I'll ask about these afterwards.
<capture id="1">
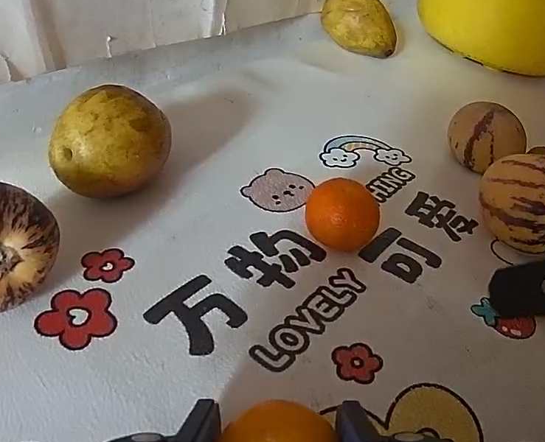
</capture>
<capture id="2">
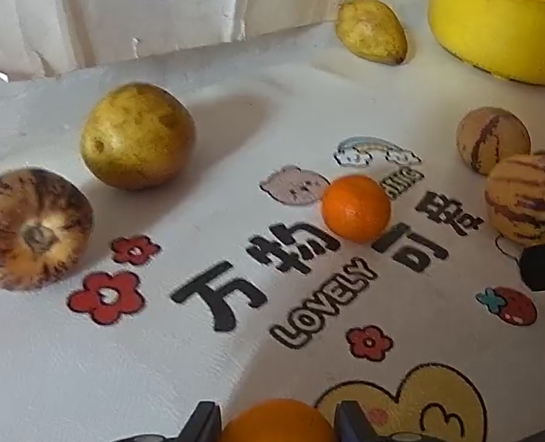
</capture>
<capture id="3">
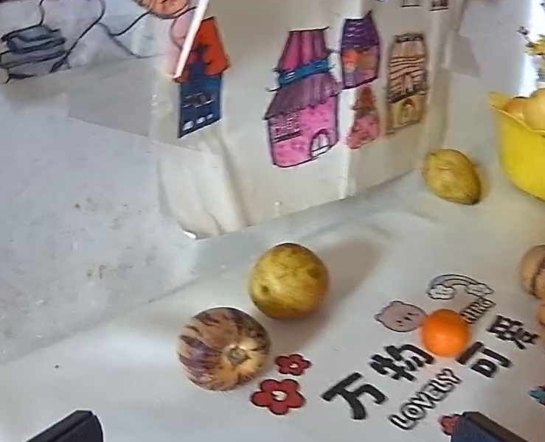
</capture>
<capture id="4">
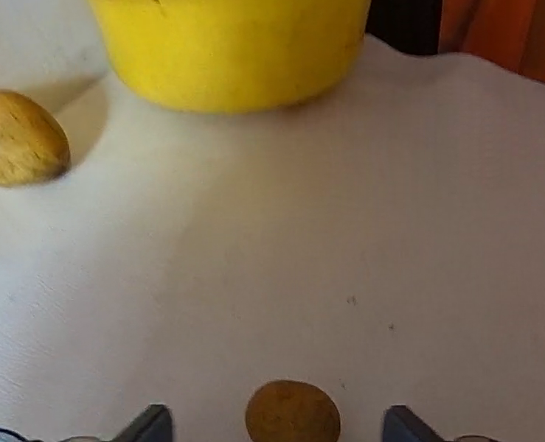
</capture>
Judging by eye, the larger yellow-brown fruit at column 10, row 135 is 270 mm from the camera.
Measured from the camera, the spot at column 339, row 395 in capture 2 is 190 mm away.
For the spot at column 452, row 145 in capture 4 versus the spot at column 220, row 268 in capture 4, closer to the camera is the spot at column 220, row 268 in capture 4.
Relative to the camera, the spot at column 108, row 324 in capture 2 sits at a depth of 203 mm.
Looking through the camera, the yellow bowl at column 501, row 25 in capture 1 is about 446 mm away.
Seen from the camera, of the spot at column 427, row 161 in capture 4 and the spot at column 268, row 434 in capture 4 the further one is the spot at column 427, row 161 in capture 4.
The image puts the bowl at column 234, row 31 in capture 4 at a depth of 278 mm.
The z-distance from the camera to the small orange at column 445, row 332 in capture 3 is 345 mm.
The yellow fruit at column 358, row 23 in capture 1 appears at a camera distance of 450 mm.
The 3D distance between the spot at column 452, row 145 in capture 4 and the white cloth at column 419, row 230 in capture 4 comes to 89 mm.
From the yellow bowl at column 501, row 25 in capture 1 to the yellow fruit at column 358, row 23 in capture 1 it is 132 mm.
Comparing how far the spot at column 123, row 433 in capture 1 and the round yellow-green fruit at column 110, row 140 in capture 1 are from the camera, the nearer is the spot at column 123, row 433 in capture 1.
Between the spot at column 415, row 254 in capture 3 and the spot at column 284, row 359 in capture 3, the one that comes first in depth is the spot at column 284, row 359 in capture 3.
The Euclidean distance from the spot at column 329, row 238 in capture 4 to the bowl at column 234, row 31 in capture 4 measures 121 mm.
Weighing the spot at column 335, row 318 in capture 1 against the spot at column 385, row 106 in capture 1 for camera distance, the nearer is the spot at column 335, row 318 in capture 1.
